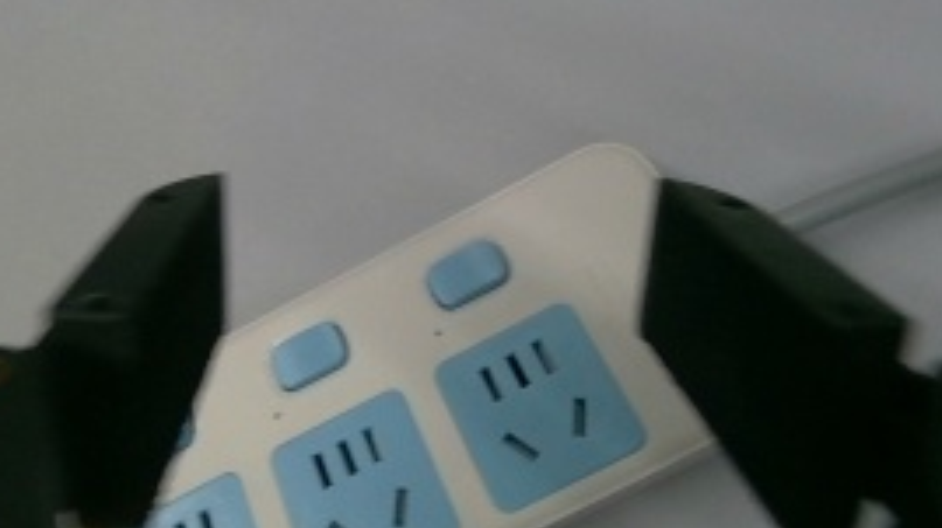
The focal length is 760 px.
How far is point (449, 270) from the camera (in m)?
0.176
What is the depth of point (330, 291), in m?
0.185
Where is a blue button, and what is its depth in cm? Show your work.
Pixel: (471, 270)
Endpoints: (430, 291), (502, 256)
Span in the image = √((502 − 430)² + (291 − 256)²) = 80 px
True span ≈ 1.8 cm
Depth = focal length × true span ÷ span in the image = 760 × 1.8 ÷ 80 = 17.1 cm
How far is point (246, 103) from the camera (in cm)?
25.5
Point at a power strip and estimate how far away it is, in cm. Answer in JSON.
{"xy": [439, 407], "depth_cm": 16.4}
